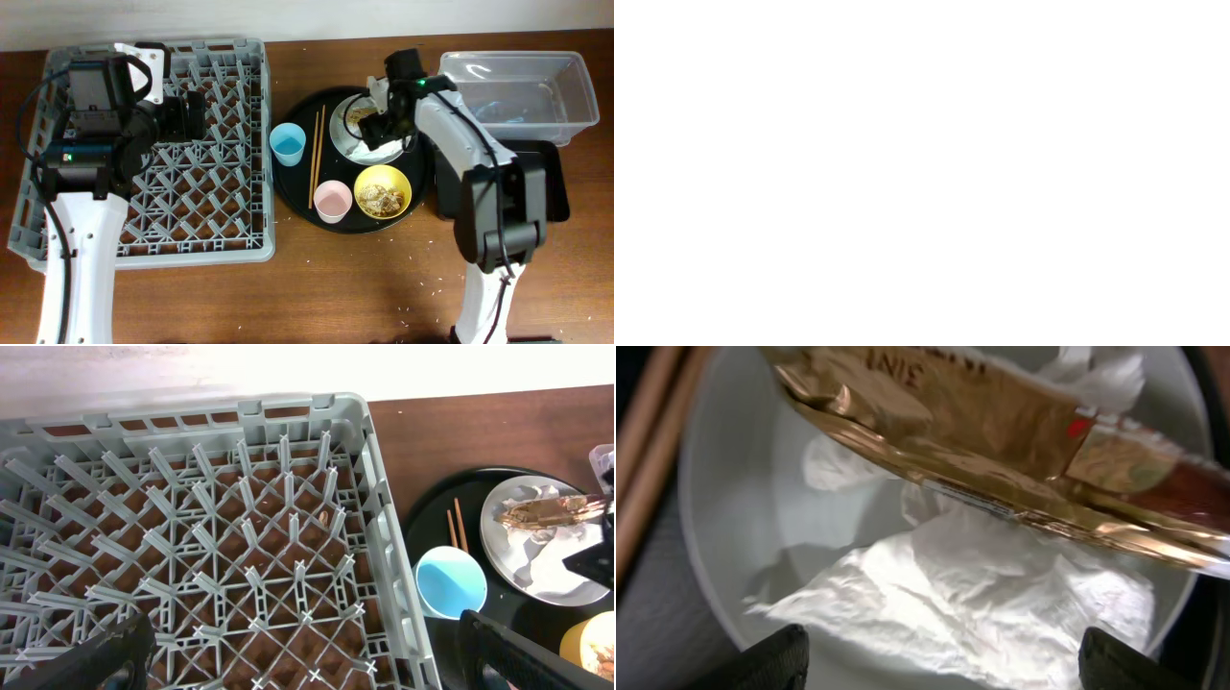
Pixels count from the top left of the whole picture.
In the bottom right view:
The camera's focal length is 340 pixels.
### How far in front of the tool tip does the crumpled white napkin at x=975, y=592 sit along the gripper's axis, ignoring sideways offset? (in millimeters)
Around 28 millimeters

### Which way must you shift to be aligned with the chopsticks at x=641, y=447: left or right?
Left

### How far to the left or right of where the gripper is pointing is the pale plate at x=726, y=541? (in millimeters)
85 millimeters to the left

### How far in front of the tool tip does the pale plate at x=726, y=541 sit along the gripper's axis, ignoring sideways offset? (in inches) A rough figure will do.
Around 2 inches

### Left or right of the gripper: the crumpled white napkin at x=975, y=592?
Right

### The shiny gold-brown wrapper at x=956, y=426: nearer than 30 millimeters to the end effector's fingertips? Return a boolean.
False

